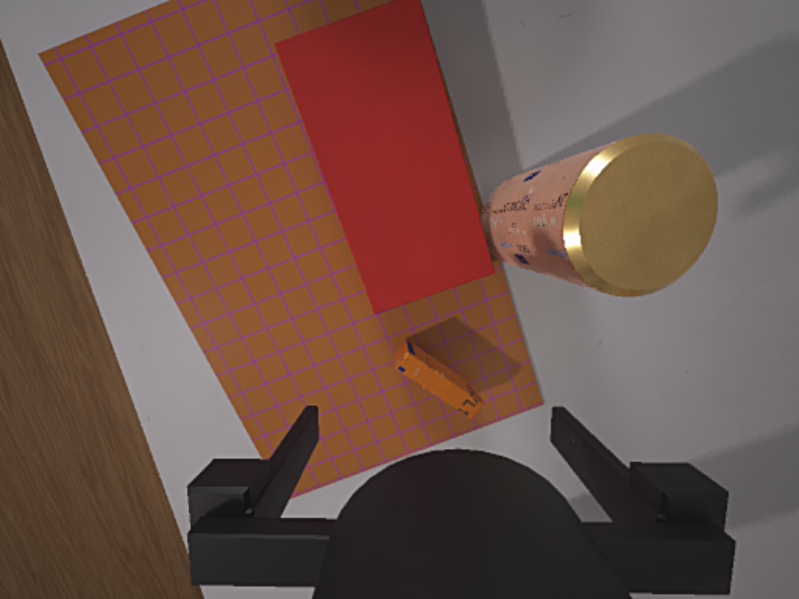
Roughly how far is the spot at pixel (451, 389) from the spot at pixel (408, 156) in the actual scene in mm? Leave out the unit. 162
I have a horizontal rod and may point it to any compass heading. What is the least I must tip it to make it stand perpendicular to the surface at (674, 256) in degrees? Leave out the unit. 90
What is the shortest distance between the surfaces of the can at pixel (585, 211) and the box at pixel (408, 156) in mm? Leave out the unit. 5
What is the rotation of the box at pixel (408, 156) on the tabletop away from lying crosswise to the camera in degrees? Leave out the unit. 71
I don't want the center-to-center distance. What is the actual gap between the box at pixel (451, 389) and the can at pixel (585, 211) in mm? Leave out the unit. 92
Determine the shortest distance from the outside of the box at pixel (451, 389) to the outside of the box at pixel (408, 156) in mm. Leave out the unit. 34
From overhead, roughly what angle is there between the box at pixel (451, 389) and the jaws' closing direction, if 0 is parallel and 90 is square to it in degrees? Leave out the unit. 37
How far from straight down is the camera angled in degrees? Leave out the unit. 13
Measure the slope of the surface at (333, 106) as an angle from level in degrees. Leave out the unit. 0
